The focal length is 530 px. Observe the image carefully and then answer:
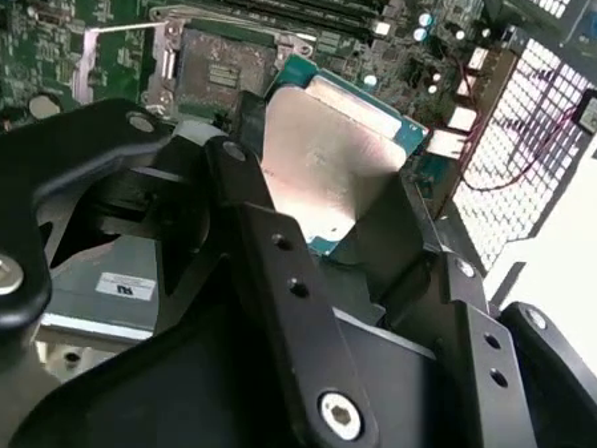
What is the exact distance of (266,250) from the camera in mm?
82

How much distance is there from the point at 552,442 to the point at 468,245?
0.224 meters

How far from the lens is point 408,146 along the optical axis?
148 millimetres

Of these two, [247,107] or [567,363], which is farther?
[247,107]

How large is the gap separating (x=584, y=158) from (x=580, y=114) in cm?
2.1

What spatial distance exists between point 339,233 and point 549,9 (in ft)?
0.532

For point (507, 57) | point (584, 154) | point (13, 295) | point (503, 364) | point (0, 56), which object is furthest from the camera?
point (0, 56)

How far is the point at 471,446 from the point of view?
0.235 feet

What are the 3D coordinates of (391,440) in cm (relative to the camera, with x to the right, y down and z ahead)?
(1.3, 2.9, 7.3)

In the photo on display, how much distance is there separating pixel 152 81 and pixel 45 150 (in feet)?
0.859

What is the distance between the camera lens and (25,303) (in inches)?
2.39

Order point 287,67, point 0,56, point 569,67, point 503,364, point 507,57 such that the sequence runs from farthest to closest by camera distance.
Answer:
point 0,56
point 507,57
point 569,67
point 287,67
point 503,364

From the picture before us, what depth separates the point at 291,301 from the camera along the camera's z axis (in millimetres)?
76

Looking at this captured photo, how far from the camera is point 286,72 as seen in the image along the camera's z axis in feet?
0.444

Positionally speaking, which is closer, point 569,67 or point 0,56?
point 569,67

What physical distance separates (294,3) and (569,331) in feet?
1.334

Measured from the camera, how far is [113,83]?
33.9 cm

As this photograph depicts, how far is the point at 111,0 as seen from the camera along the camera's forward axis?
30.8 centimetres

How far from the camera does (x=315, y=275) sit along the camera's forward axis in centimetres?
8.4

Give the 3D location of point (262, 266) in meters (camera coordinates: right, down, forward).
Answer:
(-0.005, 0.006, 0.079)

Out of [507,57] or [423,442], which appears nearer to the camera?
[423,442]

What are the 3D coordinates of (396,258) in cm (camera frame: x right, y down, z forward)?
(2.5, 0.9, 13.4)
